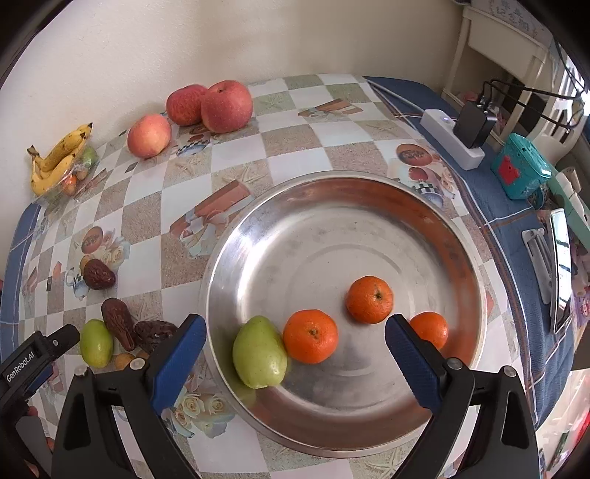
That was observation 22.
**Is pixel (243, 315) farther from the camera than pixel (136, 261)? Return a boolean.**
false

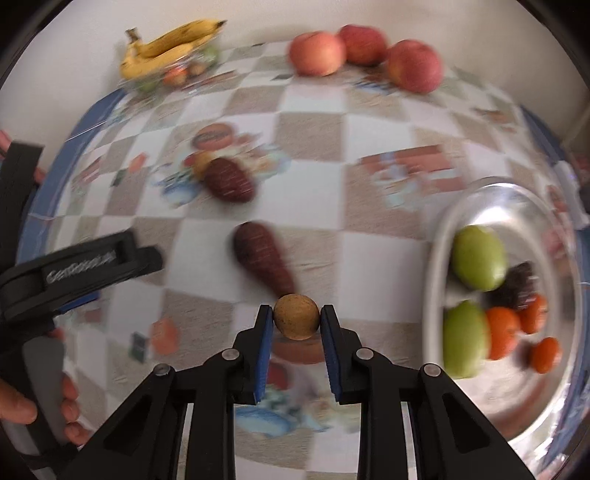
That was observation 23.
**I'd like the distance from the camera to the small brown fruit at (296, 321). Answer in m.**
0.112 m

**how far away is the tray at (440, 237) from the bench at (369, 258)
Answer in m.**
0.051 m

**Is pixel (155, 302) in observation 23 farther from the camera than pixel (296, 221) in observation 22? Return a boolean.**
false

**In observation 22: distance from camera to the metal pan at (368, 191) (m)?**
0.194 m

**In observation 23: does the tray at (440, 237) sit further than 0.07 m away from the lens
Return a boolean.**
true

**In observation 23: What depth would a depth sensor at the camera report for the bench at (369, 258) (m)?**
0.150 m

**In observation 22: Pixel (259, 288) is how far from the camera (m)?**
0.183 m

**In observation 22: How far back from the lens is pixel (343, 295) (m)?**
0.180 m

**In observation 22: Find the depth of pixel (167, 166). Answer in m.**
0.249 m

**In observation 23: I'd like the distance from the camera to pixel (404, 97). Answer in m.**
0.192 m

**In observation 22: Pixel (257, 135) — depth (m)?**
0.259 m

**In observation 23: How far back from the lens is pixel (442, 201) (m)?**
0.154 m

